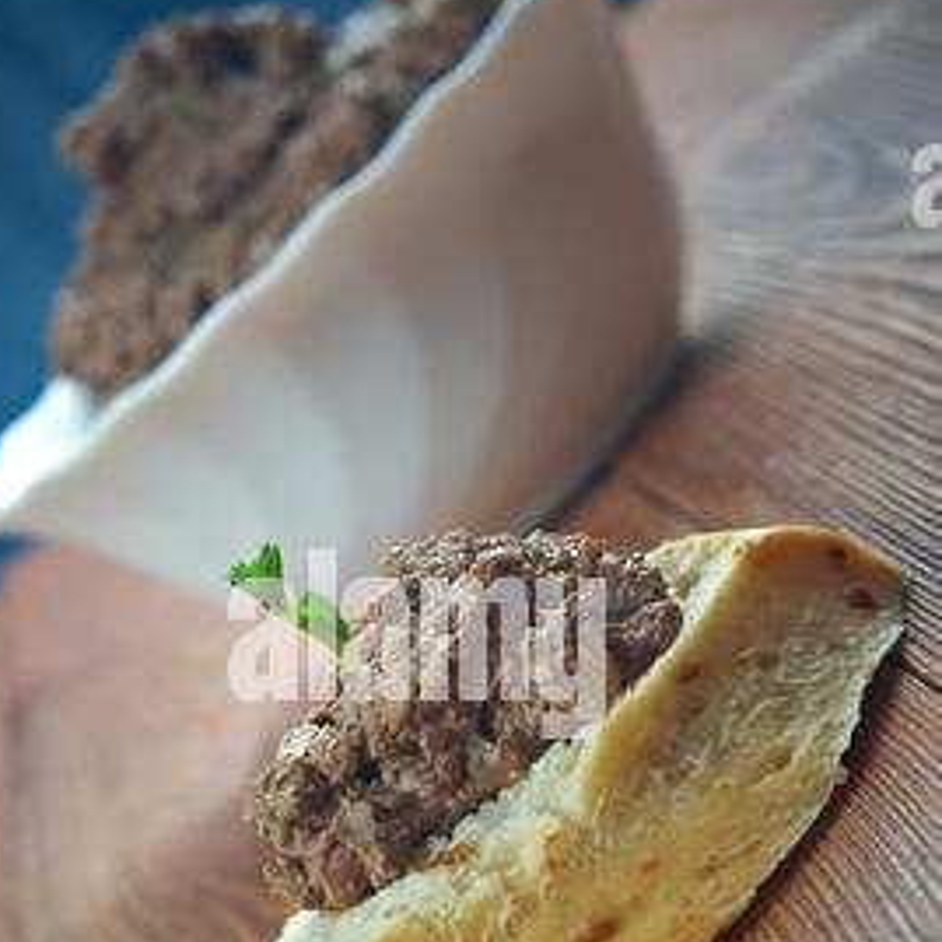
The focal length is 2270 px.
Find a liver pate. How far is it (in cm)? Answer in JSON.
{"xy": [232, 155], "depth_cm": 41.1}
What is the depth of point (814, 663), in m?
0.293
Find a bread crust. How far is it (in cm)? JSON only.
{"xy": [583, 859], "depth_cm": 28.1}
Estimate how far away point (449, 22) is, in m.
0.408
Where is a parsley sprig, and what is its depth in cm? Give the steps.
Position in the image: (281, 604)
Edges: (232, 565), (344, 642)
Size in the image = √((344 − 232)² + (642 − 565)²) = 136 px
True size ≈ 1.6 cm
Distance from the camera = focal length × true size / size in the image = 2270 × 1.6 / 136 = 26.7 cm
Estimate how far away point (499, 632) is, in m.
0.275
